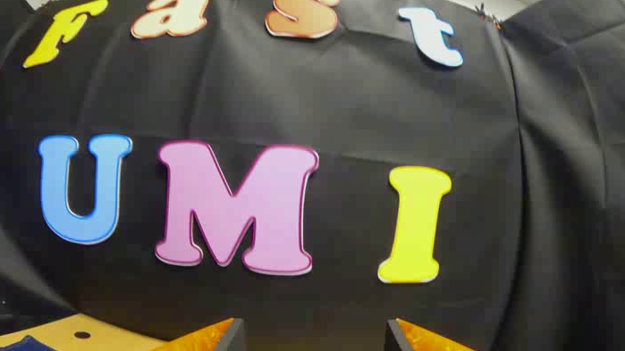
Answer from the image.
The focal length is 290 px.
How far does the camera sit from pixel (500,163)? 66.9 cm
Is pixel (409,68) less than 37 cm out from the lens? No
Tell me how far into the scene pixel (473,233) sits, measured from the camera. 63.2 cm
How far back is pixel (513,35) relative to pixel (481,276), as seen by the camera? 9.6 cm
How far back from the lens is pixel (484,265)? 63.0 cm
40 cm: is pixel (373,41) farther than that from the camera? Yes
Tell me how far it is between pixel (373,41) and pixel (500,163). 50.5 cm
